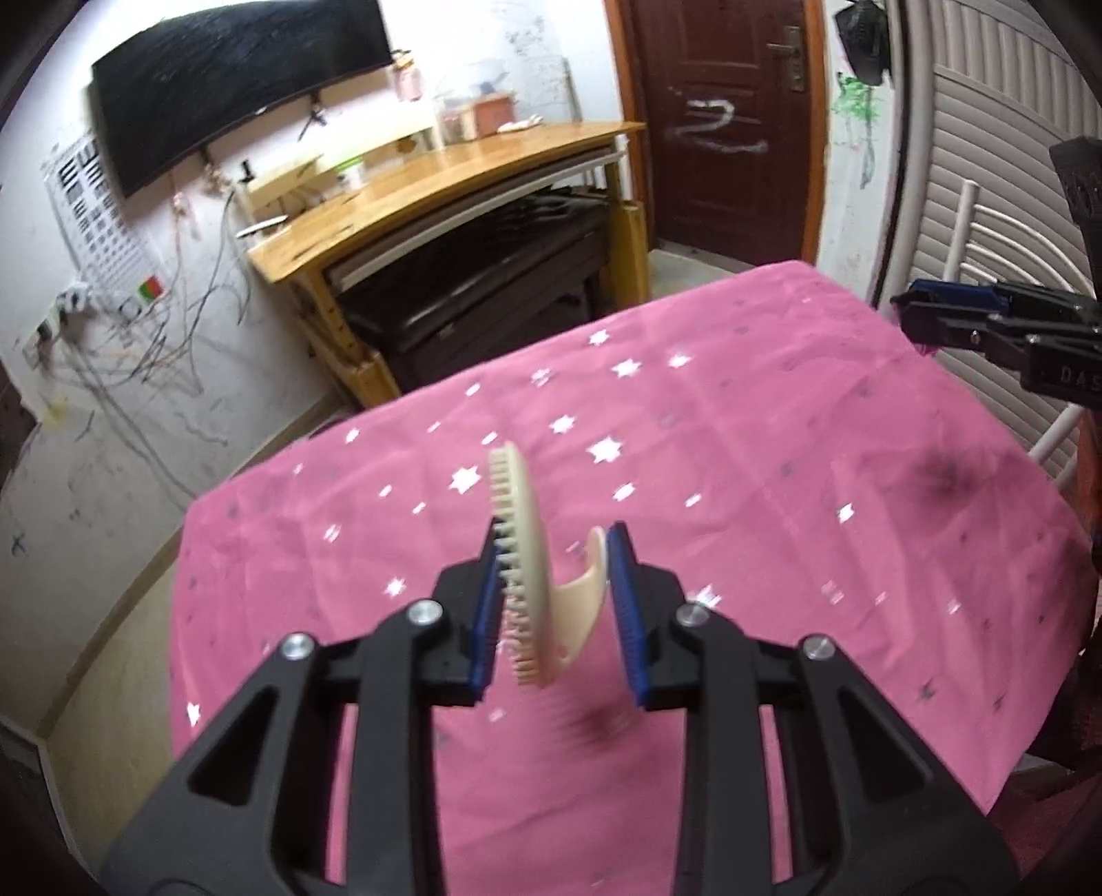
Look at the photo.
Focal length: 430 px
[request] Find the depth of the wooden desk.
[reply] Roughly 0.721 m.
